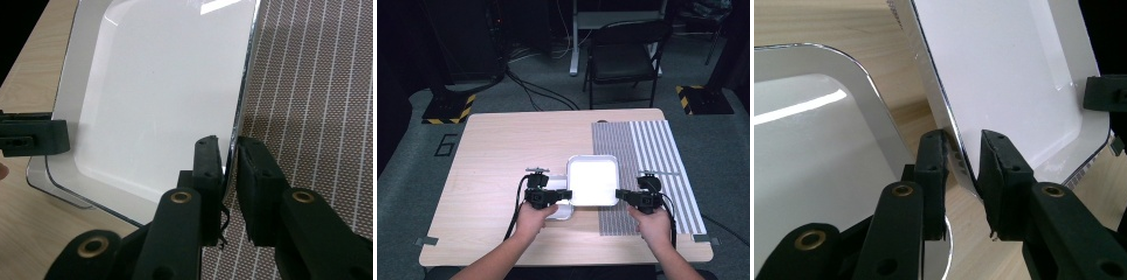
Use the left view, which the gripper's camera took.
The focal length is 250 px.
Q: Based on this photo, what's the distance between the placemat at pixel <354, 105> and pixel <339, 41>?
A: approx 5.7 centimeters
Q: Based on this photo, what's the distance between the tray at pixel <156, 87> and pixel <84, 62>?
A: approx 7.1 centimeters
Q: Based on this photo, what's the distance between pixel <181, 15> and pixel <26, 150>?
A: approx 13.8 centimeters
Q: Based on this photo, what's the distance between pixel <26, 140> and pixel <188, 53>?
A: approx 12.3 centimeters
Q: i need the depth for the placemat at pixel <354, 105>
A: Depth: 16.3 centimeters.
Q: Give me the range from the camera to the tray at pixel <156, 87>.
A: About 16.6 centimeters from the camera.
